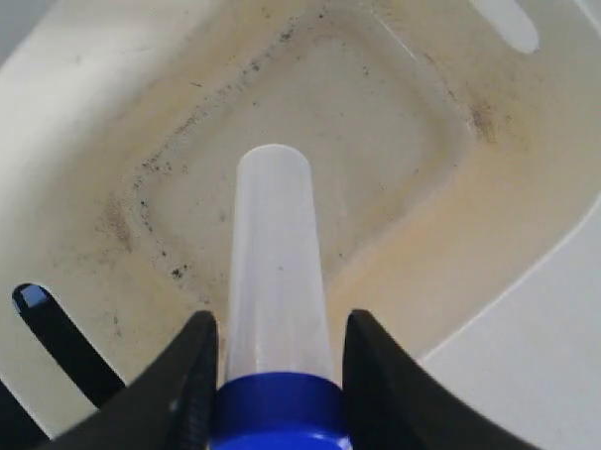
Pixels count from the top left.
to point at the dark blue cap how must the gripper move in left right and up down
Answer:
0.1 centimetres left and 0.3 centimetres down.
What distance is the dark blue cap from the camera at?
Answer:
10.2 centimetres.
